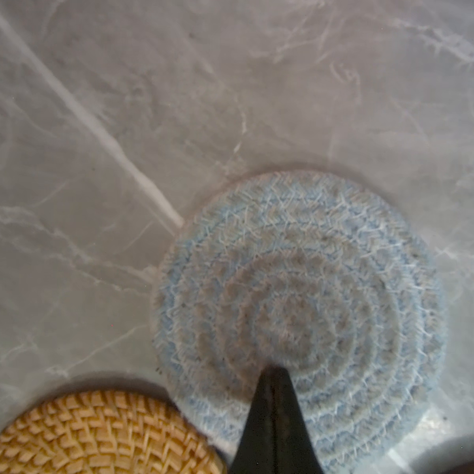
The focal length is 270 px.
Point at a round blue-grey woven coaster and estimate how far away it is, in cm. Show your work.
Location: (298, 280)
Opposite edges: (155, 290), (444, 343)
Span in the image = sqrt((444 - 155)^2 + (343 - 290)^2) = 294 px
Real span ≈ 10.5 cm
Depth = focal length * real span / span in the image = 270 * 10.5 / 294 = 9.6 cm
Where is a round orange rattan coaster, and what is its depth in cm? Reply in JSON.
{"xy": [111, 431], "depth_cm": 10.2}
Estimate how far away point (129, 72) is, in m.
0.094
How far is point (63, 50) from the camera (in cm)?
9.4
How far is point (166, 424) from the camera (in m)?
0.101
